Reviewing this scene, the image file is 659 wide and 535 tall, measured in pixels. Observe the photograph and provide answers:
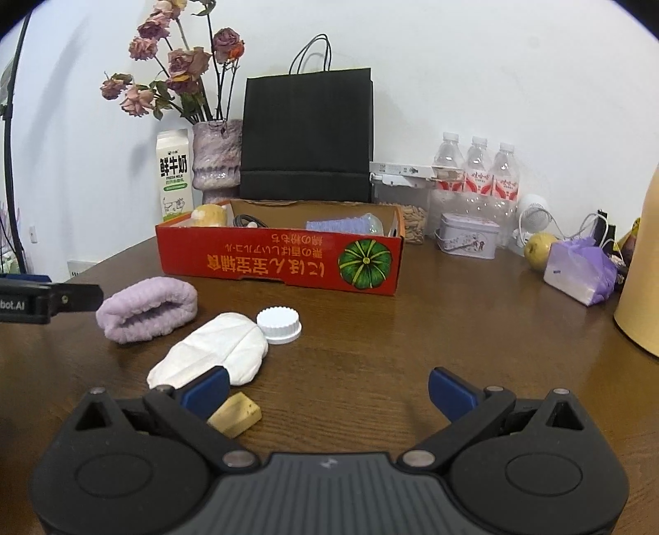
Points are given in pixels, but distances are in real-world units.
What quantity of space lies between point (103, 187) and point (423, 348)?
107.0 cm

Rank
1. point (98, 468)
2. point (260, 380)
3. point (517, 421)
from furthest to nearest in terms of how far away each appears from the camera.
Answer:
point (260, 380), point (517, 421), point (98, 468)

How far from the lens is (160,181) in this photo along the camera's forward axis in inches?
20.99

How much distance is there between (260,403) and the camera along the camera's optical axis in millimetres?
196

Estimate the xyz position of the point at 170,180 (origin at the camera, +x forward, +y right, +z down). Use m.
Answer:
(0.542, -0.333, -0.242)

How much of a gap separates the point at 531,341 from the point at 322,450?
238 millimetres

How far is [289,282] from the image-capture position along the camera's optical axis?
0.37 metres

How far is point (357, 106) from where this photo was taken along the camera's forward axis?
455mm

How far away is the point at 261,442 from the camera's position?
0.17 meters

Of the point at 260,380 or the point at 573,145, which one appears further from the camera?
the point at 573,145

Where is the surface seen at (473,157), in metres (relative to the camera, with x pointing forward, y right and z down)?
(0.533, 0.293, -0.286)

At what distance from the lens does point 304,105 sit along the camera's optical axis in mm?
481

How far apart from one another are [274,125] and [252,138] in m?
0.05

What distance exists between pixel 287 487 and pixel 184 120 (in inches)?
33.61

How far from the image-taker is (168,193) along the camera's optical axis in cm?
55.1

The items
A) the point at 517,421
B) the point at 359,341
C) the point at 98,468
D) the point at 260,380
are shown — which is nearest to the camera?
the point at 98,468

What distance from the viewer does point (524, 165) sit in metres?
0.52

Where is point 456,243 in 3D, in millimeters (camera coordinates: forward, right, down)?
(499, 219, -93)

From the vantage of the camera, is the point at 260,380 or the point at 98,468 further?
the point at 260,380

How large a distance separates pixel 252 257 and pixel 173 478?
33.0cm

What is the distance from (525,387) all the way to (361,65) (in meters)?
0.65

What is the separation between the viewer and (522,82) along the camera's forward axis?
1.433 feet

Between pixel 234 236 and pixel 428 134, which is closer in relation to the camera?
pixel 234 236
